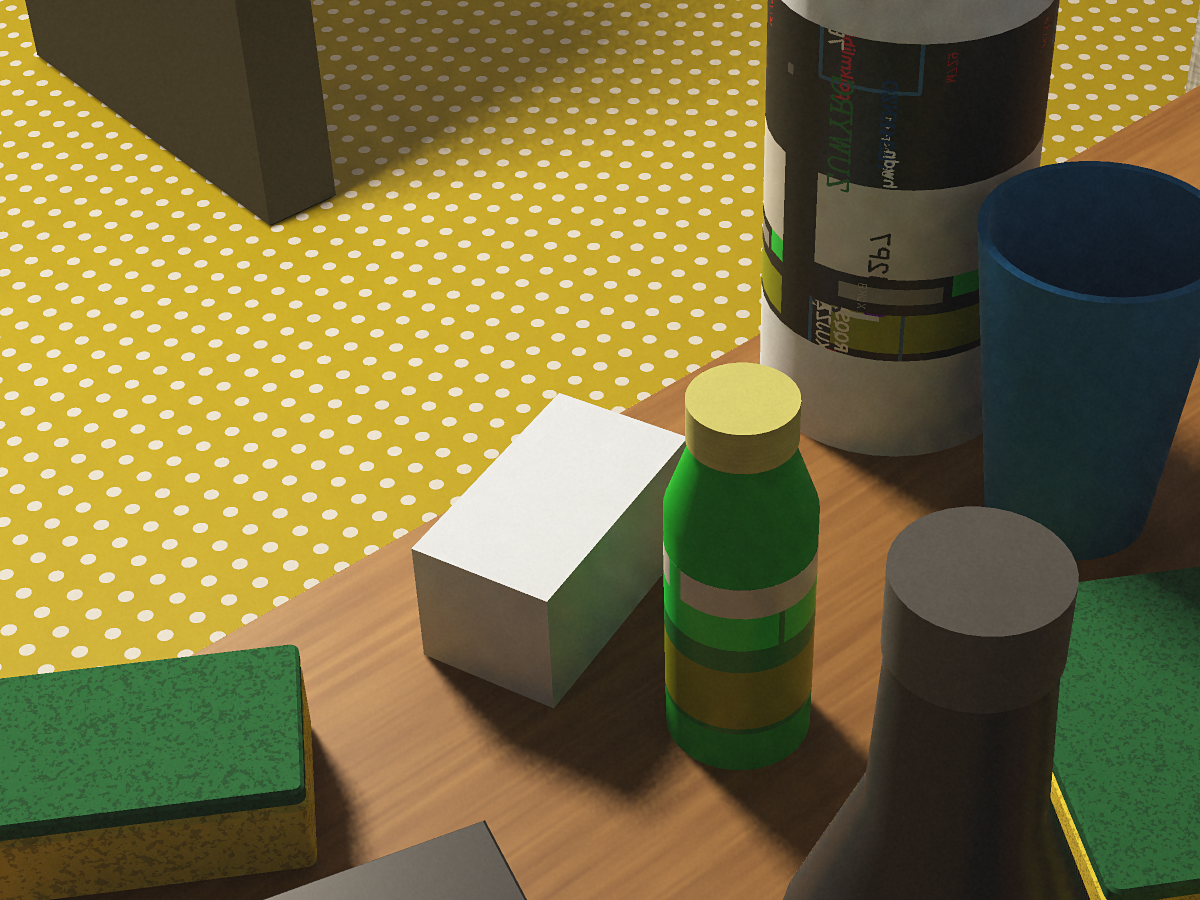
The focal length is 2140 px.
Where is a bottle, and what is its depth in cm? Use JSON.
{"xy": [740, 572], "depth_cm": 56.3}
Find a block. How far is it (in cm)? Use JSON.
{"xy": [547, 549], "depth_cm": 62.2}
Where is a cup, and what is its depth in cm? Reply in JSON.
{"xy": [1086, 356], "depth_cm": 61.3}
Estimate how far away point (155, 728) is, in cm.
58.7
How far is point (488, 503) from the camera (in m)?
0.638
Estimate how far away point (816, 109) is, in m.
0.645
